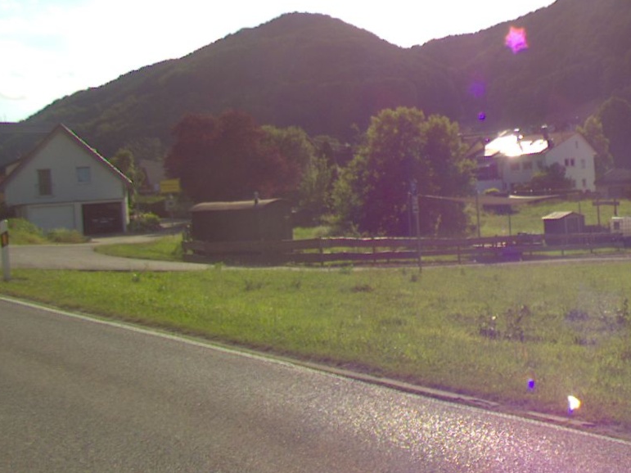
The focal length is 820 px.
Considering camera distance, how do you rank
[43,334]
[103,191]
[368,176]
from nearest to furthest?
[43,334]
[368,176]
[103,191]

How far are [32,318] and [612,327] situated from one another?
7400 millimetres

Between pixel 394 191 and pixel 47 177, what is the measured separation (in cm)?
2959

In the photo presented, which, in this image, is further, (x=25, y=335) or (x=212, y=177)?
(x=212, y=177)

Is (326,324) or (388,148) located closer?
(326,324)

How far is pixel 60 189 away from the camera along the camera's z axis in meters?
69.6

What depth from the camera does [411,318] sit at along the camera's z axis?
519 inches

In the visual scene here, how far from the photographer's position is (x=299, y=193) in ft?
254

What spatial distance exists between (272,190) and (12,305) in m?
61.2

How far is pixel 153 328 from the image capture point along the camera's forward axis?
1025cm

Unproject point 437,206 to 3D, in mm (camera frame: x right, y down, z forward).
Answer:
(8061, -1876, 53356)

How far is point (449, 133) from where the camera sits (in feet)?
190

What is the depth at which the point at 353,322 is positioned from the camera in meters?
12.5

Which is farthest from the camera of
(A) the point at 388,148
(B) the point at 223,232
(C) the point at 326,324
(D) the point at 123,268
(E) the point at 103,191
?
(E) the point at 103,191

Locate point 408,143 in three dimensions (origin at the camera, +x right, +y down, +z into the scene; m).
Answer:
(6.54, -6.28, 56.56)

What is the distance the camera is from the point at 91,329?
10069 millimetres

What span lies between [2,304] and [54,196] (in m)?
58.7

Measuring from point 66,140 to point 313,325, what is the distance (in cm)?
6084

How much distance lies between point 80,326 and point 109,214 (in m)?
56.3

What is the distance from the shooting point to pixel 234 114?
7281 centimetres

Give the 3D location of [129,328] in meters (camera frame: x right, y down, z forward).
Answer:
(-2.02, 1.00, 10.00)

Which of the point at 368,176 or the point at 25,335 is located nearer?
the point at 25,335

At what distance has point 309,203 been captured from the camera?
7708cm
